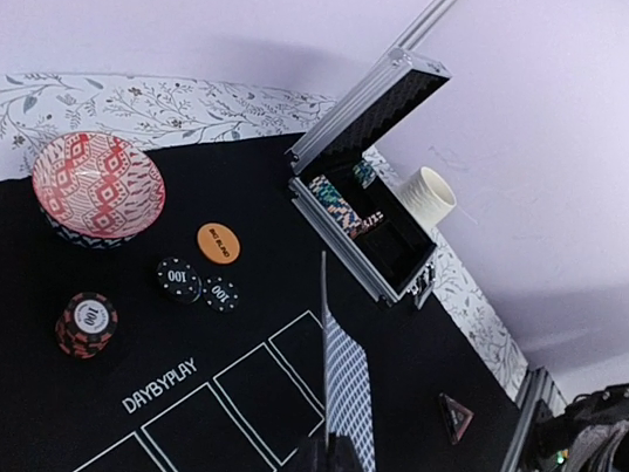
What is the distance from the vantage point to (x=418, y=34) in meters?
0.762

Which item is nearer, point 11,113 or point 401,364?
point 11,113

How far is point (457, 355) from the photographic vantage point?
55.2 cm

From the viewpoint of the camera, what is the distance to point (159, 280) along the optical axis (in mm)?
322

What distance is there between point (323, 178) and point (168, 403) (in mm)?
345

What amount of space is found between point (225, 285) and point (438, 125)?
2.007 feet

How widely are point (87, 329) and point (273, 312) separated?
0.194m

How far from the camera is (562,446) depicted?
1.632 feet

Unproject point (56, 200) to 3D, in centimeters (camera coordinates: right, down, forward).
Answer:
(-22.5, -3.2, 29.9)

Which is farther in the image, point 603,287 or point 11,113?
point 603,287

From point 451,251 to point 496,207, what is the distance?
13.3 centimetres

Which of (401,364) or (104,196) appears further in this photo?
(401,364)

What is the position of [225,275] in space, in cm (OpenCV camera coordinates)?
(-8.8, 3.9, 38.8)

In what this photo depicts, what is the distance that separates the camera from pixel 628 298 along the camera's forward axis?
604 mm

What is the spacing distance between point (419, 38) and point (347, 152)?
1.221 feet

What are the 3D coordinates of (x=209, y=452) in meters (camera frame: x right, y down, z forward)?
(-0.083, 0.167, 0.271)

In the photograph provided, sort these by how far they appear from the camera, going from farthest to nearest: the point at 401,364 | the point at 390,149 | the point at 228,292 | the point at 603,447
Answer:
1. the point at 390,149
2. the point at 401,364
3. the point at 228,292
4. the point at 603,447

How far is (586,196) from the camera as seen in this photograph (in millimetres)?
635

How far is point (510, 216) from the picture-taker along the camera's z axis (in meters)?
0.738

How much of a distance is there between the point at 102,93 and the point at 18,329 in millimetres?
319

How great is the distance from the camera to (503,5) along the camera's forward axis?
65.4 centimetres

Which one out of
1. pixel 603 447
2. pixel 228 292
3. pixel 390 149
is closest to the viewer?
pixel 603 447

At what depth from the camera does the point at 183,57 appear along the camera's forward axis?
0.521 metres
